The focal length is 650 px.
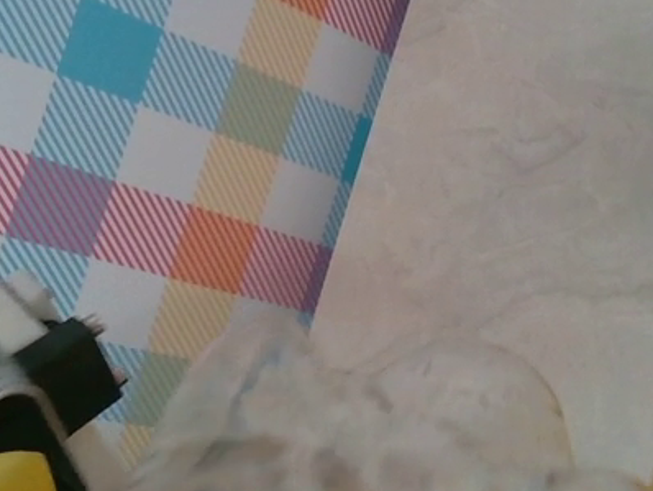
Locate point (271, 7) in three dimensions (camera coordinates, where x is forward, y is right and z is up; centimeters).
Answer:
(75.4, -6.4, 27.9)

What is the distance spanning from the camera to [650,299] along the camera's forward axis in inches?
15.42

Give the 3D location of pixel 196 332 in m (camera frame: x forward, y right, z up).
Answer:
(0.759, -0.152, -0.102)

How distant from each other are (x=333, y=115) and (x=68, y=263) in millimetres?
357

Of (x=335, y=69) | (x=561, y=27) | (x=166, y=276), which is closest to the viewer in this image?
(x=561, y=27)

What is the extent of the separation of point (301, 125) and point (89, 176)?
0.254 m

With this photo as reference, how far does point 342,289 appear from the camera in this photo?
714 millimetres

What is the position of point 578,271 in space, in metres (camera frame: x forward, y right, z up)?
(0.444, 0.175, -0.018)

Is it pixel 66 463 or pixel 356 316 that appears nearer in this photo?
pixel 66 463

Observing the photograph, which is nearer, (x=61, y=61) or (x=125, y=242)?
(x=61, y=61)

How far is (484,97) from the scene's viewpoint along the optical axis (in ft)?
1.927

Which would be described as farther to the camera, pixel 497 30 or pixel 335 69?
pixel 335 69

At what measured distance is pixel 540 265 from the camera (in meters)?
0.476

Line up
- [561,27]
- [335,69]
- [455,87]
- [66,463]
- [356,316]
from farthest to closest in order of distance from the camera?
1. [335,69]
2. [356,316]
3. [455,87]
4. [561,27]
5. [66,463]

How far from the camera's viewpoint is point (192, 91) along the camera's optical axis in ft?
2.376

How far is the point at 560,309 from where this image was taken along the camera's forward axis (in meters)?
0.450

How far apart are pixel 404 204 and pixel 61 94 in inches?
14.54

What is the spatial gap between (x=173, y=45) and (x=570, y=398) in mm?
541

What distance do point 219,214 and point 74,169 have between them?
16.4 cm

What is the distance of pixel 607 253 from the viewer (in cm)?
42.8

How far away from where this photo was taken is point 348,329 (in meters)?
0.681

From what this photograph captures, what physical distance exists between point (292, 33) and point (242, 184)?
0.191 m

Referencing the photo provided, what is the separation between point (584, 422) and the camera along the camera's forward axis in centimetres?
40.8
